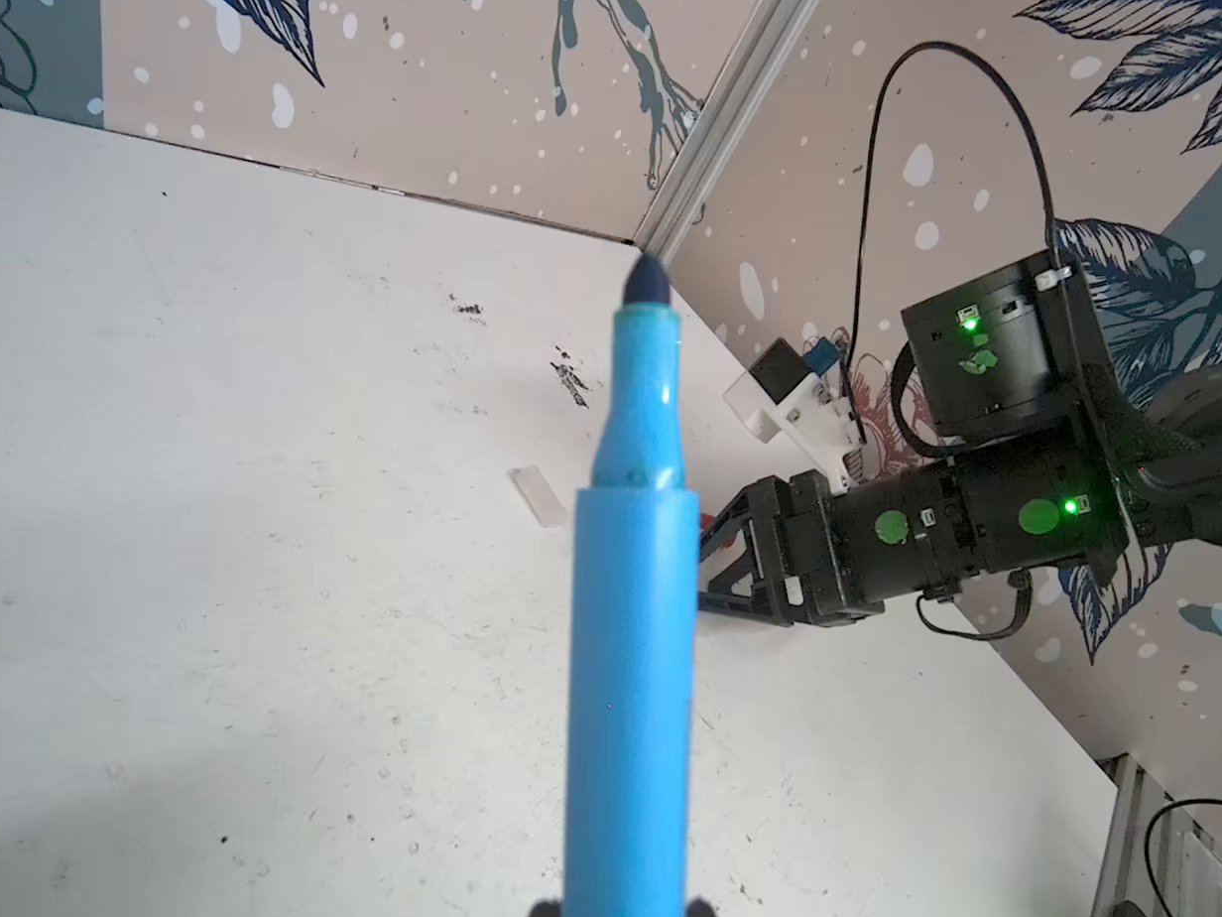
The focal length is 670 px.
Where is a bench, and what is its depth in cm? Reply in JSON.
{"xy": [80, 482], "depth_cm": 26.6}
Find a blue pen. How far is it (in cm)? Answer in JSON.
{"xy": [632, 690], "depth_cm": 6.7}
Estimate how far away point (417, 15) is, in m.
0.523
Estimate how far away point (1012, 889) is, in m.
0.411
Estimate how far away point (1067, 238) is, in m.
0.574
